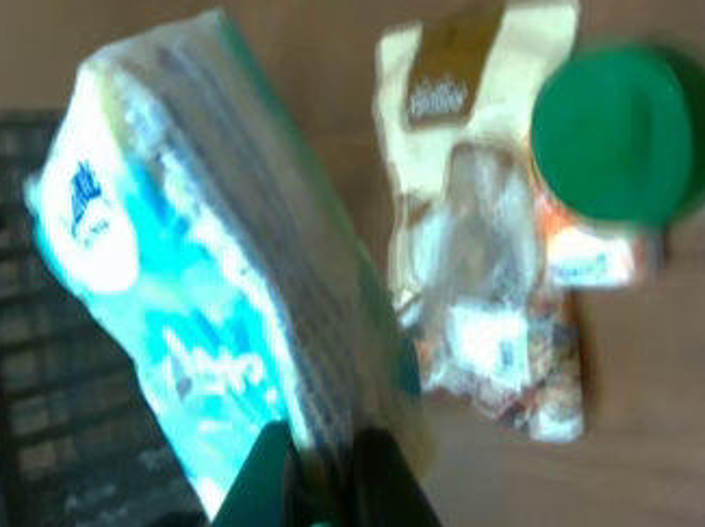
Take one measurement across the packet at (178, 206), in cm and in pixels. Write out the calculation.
Physical size: about 6.1 cm
Edges: (89, 59), (342, 478)
Size in the image = sqrt((342 - 89)^2 + (478 - 59)^2) = 489 px
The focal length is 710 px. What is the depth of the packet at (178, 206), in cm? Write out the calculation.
Depth = focal length * physical size / size in the image = 710 * 6.1 / 489 = 8.9 cm
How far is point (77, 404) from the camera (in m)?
0.548
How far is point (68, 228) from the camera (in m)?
0.098
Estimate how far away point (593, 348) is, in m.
0.360
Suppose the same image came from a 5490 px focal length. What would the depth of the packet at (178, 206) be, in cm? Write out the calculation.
Depth = focal length * physical size / size in the image = 5490 * 6.1 / 489 = 68.5 cm
